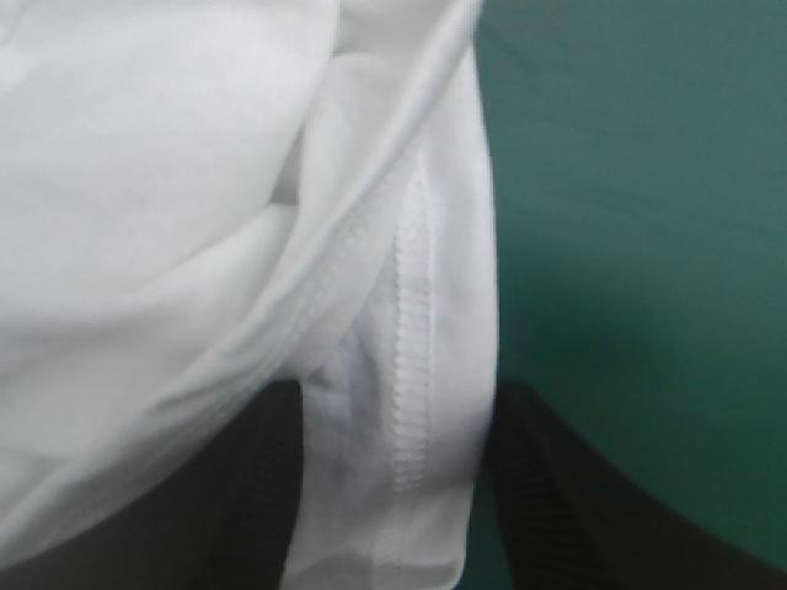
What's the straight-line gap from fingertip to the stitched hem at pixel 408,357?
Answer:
About 2.1 centimetres from the stitched hem at pixel 408,357.
